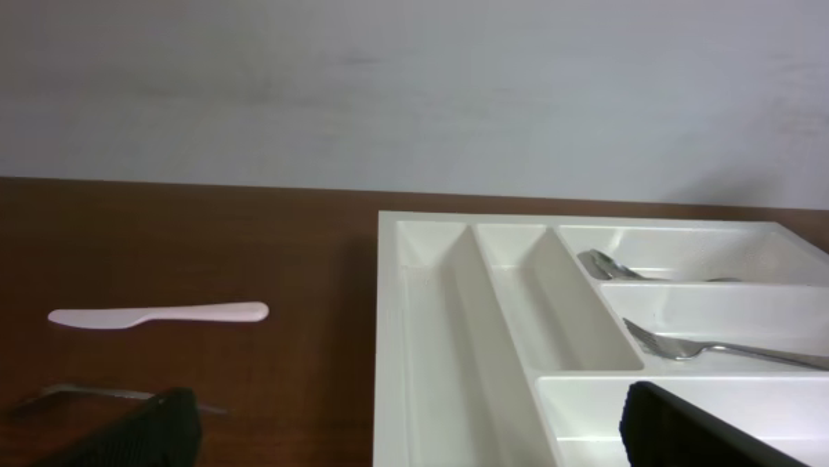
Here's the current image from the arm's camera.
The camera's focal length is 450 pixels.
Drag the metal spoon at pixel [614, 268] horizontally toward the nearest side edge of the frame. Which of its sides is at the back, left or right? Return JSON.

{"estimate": "left"}

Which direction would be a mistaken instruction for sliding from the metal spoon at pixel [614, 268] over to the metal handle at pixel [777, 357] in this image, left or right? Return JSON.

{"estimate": "left"}

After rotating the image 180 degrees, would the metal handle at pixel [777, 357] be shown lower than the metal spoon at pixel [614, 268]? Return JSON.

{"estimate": "no"}

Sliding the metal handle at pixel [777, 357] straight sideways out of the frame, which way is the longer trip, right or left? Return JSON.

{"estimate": "left"}

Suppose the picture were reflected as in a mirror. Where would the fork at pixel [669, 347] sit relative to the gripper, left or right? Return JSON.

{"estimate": "left"}

